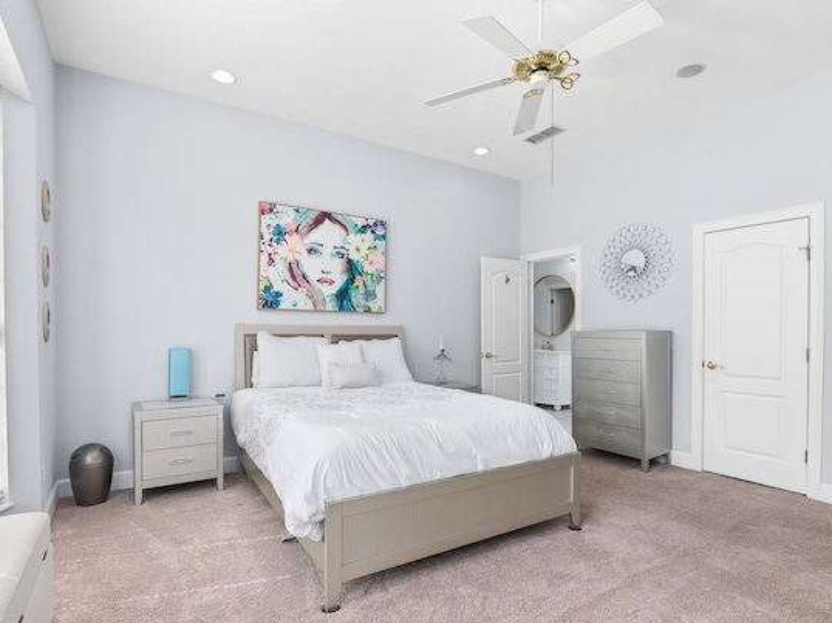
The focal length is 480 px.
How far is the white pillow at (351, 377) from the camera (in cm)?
372.1
